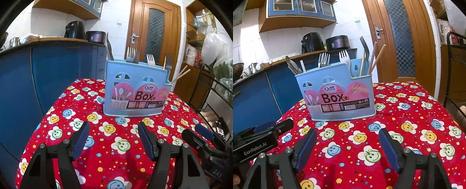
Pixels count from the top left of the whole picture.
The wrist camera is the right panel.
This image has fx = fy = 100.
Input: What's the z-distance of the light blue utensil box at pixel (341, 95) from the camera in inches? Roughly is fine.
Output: 9 inches
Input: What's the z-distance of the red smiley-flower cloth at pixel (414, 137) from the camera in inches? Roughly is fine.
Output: 6 inches
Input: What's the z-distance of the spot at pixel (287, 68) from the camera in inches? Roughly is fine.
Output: 24 inches
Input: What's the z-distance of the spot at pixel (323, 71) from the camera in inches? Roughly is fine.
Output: 9 inches
